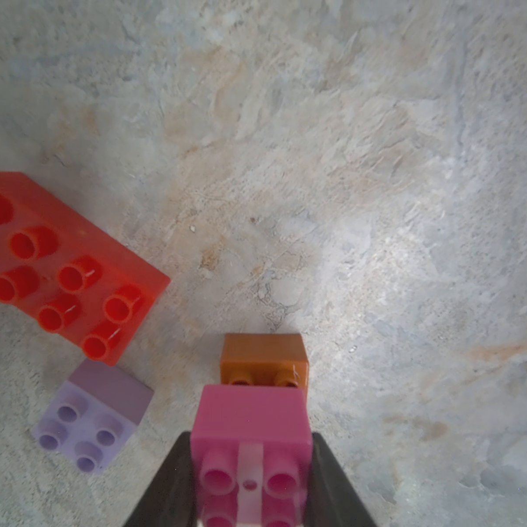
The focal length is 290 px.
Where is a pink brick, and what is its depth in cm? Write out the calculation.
Pixel: (252, 436)
Opposite edges: (192, 455), (311, 455)
Span in pixels = 311 - 192 = 119 px
Actual span ≈ 2.9 cm
Distance = focal length × actual span / span in pixels = 290 × 2.9 / 119 = 7.1 cm
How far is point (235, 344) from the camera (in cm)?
10.6
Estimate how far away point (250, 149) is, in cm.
9.4
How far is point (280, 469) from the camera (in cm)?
6.9
